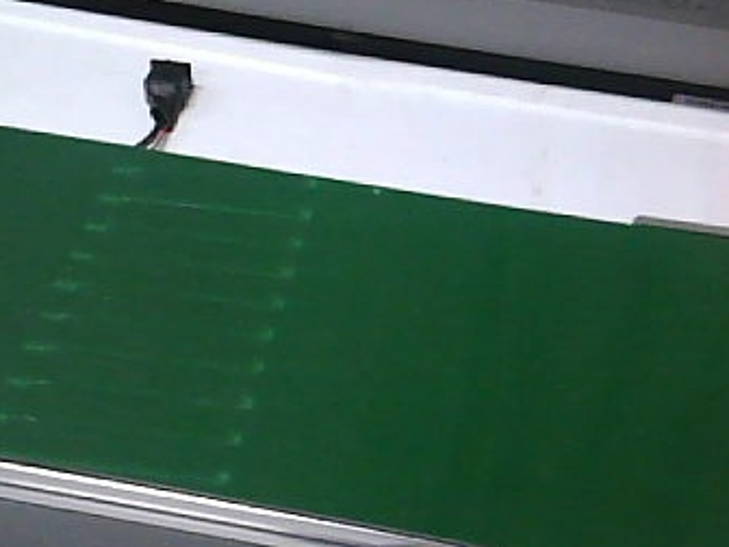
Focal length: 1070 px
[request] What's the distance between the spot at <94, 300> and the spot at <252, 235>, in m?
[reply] around 0.062 m
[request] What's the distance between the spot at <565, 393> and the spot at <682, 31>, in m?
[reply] around 0.270 m
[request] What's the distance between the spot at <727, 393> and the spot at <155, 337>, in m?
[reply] around 0.191 m
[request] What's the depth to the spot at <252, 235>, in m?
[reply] around 0.393 m
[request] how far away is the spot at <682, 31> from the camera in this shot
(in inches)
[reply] around 21.5 in
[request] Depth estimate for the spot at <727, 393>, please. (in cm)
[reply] around 35.1 cm
